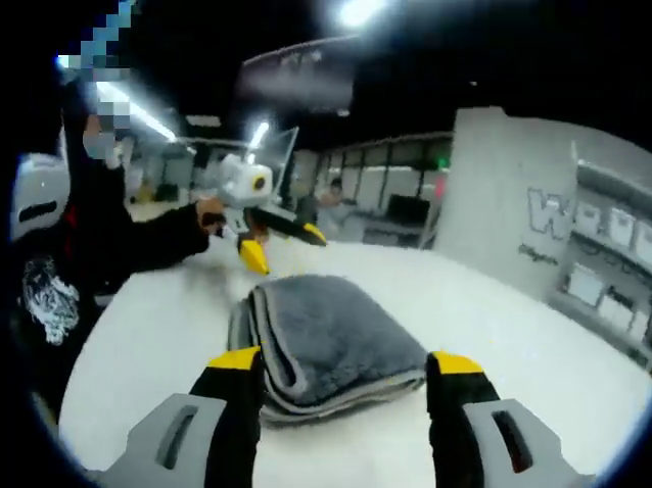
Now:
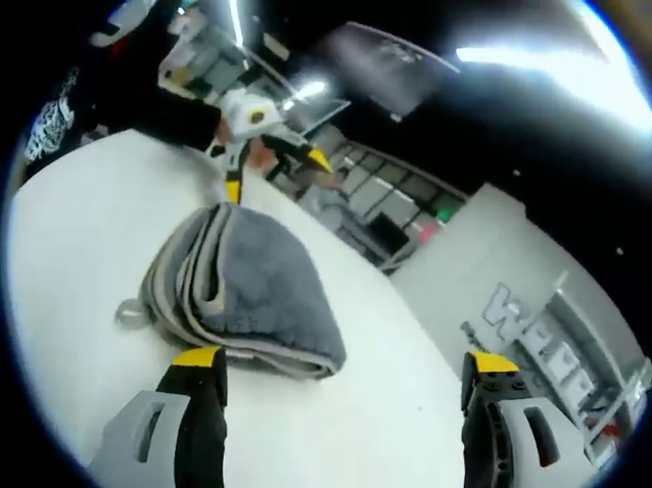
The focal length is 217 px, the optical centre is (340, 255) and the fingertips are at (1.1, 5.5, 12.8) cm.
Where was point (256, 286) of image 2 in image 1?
[325, 346]
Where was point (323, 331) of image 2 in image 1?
[401, 347]
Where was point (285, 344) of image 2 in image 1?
[375, 379]
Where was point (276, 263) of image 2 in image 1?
[331, 313]
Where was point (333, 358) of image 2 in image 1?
[420, 366]
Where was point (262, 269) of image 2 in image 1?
[321, 327]
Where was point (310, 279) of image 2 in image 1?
[367, 307]
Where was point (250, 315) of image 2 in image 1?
[332, 375]
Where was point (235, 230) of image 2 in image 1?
[279, 306]
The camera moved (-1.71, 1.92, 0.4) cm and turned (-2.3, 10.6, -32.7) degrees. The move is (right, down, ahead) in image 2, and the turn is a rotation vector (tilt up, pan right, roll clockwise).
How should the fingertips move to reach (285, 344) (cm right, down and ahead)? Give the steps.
Match in image 1: (375, 379)
Lens distortion: too large to triangulate
Depth by eye ~ 14.7 cm
Right of the camera ~ -4.1 cm
Down from the camera ~ 6.6 cm
From the fingertips = (right, down, depth) - fingertips = (-4.1, 6.6, 14.7) - (1.1, 5.5, 12.8) = (-5.2, 1.1, 1.9) cm
If I closed now, would that point be between the fingertips? no
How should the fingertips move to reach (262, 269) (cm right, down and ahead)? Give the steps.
Match in image 1: (321, 327)
Lens distortion: too large to triangulate
Depth by eye ~ 18.4 cm
Right of the camera ~ -7.0 cm
Down from the camera ~ 1.2 cm
From the fingertips = (right, down, depth) - fingertips = (-7.0, 1.2, 18.4) - (1.1, 5.5, 12.8) = (-8.1, -4.3, 5.6) cm
If I closed now, would that point be between the fingertips? no
